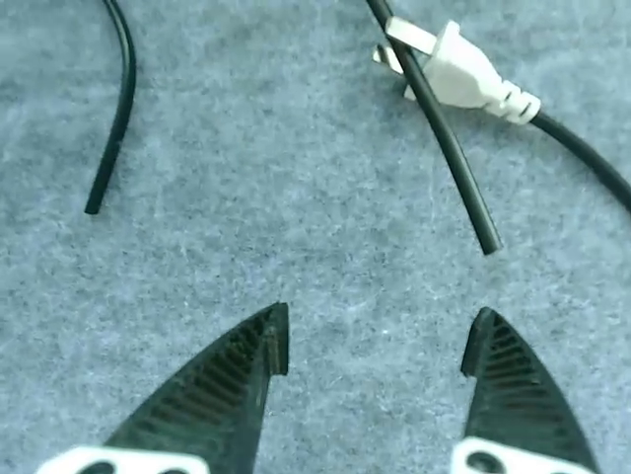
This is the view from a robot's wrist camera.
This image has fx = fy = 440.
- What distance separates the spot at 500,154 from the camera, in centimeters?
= 14.6
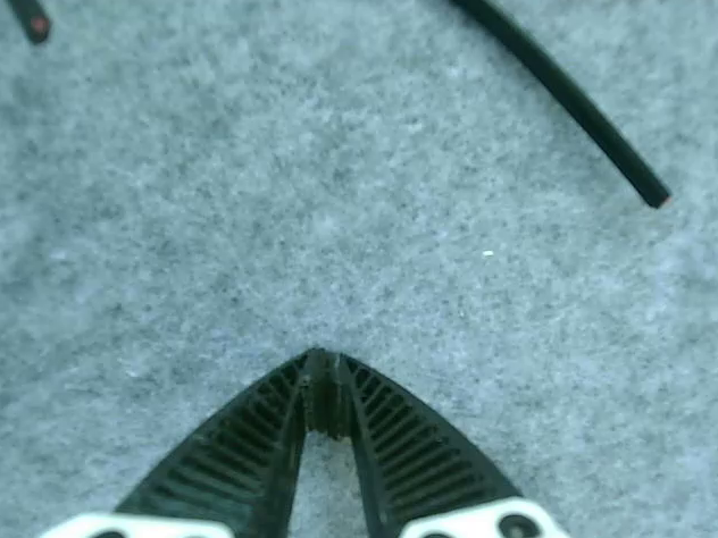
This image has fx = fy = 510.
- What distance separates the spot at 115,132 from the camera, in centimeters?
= 11.4
